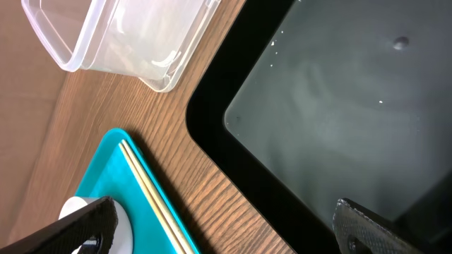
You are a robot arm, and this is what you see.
**what sideways move puts the gripper in line with the black tray at (339, 106)?**
3.2 inches right

**How far apart are the jaw tips and the teal tray at (106, 162)?**
11.6 inches

**Moving forward 1.7 inches along where it's aimed, does the hand stay short of the black tray at (339, 106)?**
yes

